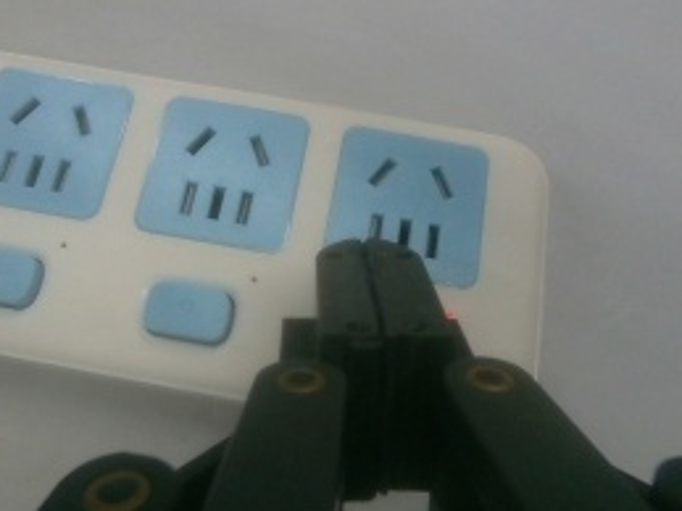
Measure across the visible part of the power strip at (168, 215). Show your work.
Physical span ≈ 6.8 cm
Edges: (141, 380), (191, 84)
Span in pixels = sqrt((191 - 141)^2 + (380 - 84)^2) = 300 px
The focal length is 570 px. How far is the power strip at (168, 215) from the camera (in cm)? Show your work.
Depth = focal length * physical span / span in pixels = 570 * 6.8 / 300 = 12.9 cm
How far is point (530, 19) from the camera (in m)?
0.18
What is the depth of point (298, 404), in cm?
6.8
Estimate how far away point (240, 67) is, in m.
0.17
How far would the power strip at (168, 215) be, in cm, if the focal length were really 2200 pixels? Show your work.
Depth = focal length * physical span / span in pixels = 2200 * 6.8 / 300 = 49.9 cm
